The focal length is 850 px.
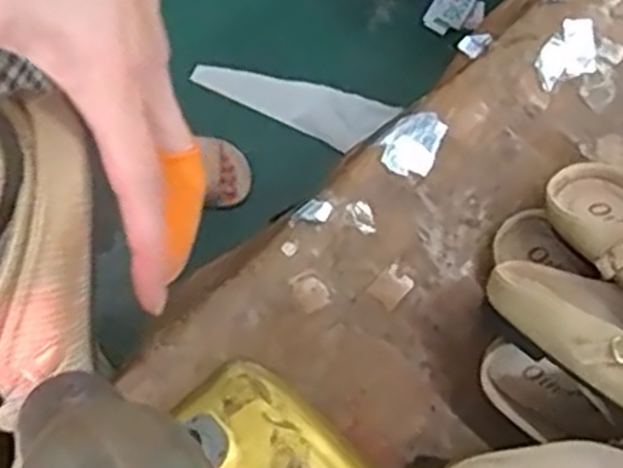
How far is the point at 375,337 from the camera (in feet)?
1.922

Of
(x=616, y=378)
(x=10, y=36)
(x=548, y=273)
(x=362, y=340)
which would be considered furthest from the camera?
(x=362, y=340)

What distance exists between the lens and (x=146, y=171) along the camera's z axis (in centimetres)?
30.4

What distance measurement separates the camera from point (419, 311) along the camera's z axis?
0.586 meters

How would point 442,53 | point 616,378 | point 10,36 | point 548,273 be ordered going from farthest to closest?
point 442,53 → point 548,273 → point 616,378 → point 10,36

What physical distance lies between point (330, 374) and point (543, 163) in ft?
0.684

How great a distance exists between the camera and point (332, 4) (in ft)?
4.679

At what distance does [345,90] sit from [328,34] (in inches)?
4.71

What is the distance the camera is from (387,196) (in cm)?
60.0

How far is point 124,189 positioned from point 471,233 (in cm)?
34.4

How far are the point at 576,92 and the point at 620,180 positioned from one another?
91 millimetres

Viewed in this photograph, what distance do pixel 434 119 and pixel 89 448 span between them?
0.419 meters

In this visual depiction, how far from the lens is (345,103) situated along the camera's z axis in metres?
1.346

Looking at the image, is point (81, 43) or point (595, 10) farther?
point (595, 10)

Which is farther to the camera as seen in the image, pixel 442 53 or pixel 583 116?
pixel 442 53

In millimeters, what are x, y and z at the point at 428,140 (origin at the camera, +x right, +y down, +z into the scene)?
(83, -66, 602)

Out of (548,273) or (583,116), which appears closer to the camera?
(548,273)

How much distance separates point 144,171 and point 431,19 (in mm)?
1156

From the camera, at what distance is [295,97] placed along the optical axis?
1376 mm

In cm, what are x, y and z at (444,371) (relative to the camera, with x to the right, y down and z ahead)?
(9.1, 9.4, 58.2)

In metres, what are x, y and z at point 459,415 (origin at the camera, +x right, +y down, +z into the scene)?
(0.100, 0.123, 0.574)

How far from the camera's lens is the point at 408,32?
136.7 centimetres

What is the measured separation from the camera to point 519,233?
22.50 inches
